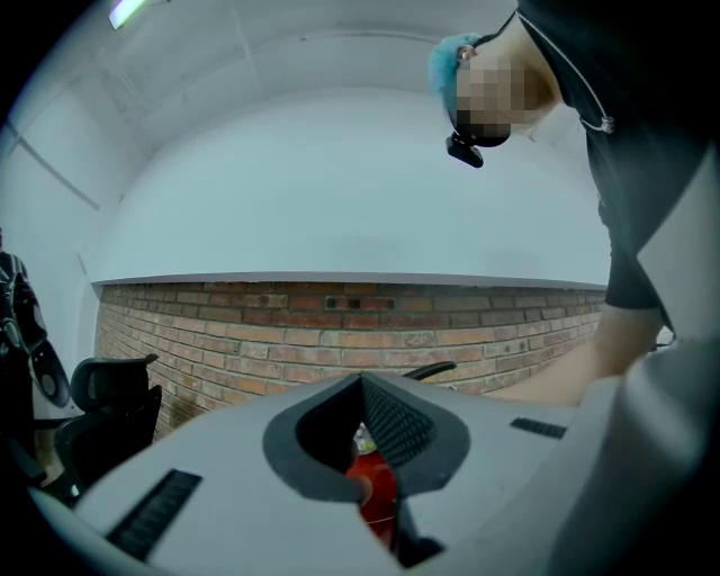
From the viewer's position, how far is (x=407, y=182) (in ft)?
1.659

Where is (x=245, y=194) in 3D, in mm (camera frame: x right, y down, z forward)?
(-413, -345, 504)

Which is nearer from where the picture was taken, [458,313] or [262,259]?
[262,259]

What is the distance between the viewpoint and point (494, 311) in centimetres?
53.9

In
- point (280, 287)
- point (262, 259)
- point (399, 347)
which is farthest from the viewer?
point (280, 287)

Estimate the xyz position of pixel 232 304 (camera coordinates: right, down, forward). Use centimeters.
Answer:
(-47.8, 5.9, 55.1)

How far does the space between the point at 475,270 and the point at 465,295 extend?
159mm

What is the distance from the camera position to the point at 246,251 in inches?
17.51

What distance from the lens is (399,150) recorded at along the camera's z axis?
1.831 feet

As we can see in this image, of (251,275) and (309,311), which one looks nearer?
(251,275)

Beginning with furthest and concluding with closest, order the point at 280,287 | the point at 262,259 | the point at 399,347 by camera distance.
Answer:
1. the point at 280,287
2. the point at 399,347
3. the point at 262,259

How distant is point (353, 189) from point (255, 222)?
0.327 meters

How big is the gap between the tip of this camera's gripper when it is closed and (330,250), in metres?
0.377

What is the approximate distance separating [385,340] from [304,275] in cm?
31.4

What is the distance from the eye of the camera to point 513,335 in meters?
0.509

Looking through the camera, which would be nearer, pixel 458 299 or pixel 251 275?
pixel 251 275

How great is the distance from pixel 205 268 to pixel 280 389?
46.1cm

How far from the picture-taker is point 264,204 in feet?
1.597

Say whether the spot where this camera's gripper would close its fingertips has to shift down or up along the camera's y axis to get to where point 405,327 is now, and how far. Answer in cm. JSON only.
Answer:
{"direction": "down", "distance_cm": 7.4}

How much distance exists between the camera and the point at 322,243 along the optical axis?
0.447 m

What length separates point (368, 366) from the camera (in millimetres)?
495

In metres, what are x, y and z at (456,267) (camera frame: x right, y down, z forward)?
(0.266, -0.059, 0.430)

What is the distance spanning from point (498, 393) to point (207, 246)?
113.9 centimetres

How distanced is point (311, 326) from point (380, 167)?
602 millimetres

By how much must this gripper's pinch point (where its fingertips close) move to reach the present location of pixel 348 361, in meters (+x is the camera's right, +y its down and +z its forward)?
(-0.043, 0.173, 0.389)

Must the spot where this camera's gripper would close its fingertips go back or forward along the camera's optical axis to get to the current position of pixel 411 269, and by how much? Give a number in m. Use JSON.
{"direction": "forward", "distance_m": 0.319}

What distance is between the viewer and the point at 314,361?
1.635ft
